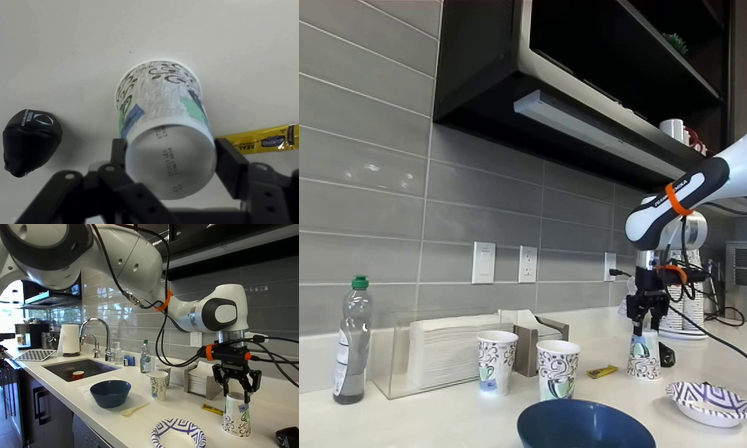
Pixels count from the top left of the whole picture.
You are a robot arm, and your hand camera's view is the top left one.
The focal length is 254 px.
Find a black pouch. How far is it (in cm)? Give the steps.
Pixel: (32, 141)
Edge pixels: (6, 170), (49, 113)
Span in pixels = sqrt((49 - 6)^2 + (170 - 113)^2) = 71 px
Real span ≈ 6.9 cm
Depth = focal length * real span / span in pixels = 254 * 6.9 / 71 = 24.7 cm
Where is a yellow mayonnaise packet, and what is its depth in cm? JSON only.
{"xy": [263, 139], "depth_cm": 27.1}
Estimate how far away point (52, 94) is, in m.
0.27
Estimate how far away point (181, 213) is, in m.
0.10
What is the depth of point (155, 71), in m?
0.22
